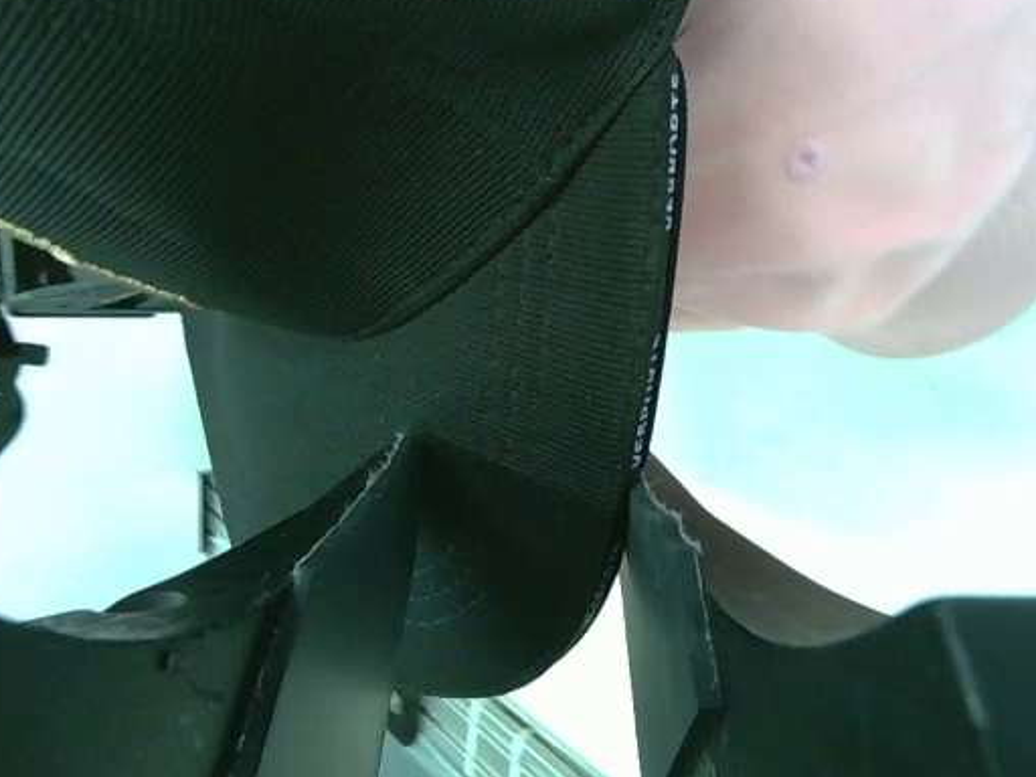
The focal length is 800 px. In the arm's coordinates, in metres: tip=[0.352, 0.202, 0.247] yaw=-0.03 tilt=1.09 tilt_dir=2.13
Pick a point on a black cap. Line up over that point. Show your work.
Black cap: pixel (357, 114)
Spot straight below the gripper: (519, 458)
Offset right in the image ~ 0.007 m (measured in the arm's xy plane; from this camera angle, the point appears left of the landing spot)
Offset up in the image ~ 0.056 m
Image right, in the arm's axes = (cos(yaw), sin(yaw)) = (cos(-0.03), sin(-0.03)) = (1.000, -0.030)
Image up, in the arm's axes = (-sin(yaw), cos(yaw)) = (0.030, 1.000)
Move = offset right * image right + offset up * image up = 0.007 * (1.000, -0.030) + 0.056 * (0.030, 1.000) = (0.009, 0.056) m
Goal = tip + move = (0.352, 0.202) + (0.009, 0.056) = (0.361, 0.258) m
Distance to move = sqrt(0.009**2 + 0.056**2) = 0.057 m
Lined up before the move (within 0.02 m)? 0.057 >= 0.02, so no
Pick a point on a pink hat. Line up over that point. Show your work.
Pink hat: pixel (879, 35)
Spot straight below the gripper: (519, 458)
Offset right in the image ~ 0.050 m
Offset up in the image ~ 0.076 m
Image right, in the arm's axes = (cos(yaw), sin(yaw)) = (cos(-0.03), sin(-0.03)) = (1.000, -0.030)
Image up, in the arm's axes = (-sin(yaw), cos(yaw)) = (0.030, 1.000)
Move = offset right * image right + offset up * image up = 0.050 * (1.000, -0.030) + 0.076 * (0.030, 1.000) = (0.052, 0.074) m
Goal = tip + move = (0.352, 0.202) + (0.052, 0.074) = (0.404, 0.276) m
Distance to move = sqrt(0.052**2 + 0.074**2) = 0.090 m
Lined up before the move (within 0.02 m)? 0.090 >= 0.02, so no
